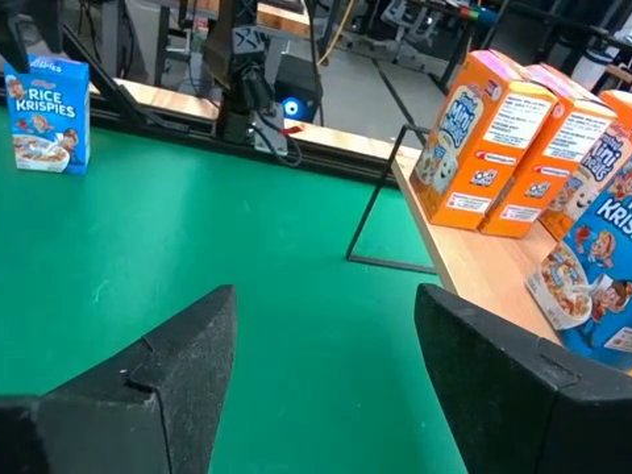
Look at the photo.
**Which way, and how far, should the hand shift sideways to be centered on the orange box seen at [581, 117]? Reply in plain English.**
Roughly 187 mm right.

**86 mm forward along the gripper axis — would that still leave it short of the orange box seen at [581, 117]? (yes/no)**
yes

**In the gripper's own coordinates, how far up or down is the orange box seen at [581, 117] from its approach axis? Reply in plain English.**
29 mm up.

